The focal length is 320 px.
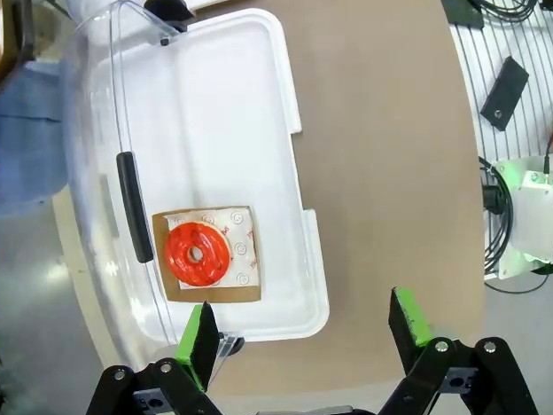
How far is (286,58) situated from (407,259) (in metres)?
0.315

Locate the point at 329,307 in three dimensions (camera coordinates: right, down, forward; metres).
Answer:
(0.076, 0.144, 0.446)

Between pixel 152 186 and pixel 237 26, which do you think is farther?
pixel 152 186

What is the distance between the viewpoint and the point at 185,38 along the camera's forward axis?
15.38 inches

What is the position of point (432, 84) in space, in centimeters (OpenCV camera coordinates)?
(21.4, -16.8, 38.4)

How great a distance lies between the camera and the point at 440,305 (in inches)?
16.82

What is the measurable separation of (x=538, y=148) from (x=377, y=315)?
483mm

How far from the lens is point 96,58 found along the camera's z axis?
9.67 inches

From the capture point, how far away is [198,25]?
38.3 cm

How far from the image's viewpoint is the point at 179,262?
42.1 cm

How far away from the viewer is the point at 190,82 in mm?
413

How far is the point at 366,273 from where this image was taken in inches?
17.04

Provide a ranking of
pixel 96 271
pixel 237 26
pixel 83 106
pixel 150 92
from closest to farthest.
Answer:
pixel 83 106 → pixel 96 271 → pixel 237 26 → pixel 150 92

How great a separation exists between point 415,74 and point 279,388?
0.525m

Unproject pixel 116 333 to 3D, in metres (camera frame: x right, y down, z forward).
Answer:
(-0.174, 0.138, 0.302)

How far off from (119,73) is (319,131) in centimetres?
30.8

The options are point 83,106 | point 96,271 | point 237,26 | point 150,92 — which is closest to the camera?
point 83,106

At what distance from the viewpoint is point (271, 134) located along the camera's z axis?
414 millimetres

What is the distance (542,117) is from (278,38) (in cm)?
56.3

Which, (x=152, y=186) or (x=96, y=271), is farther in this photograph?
(x=152, y=186)

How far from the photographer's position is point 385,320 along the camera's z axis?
0.440 meters

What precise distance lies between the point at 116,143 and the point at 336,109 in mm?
326

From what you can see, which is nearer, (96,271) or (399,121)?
(96,271)
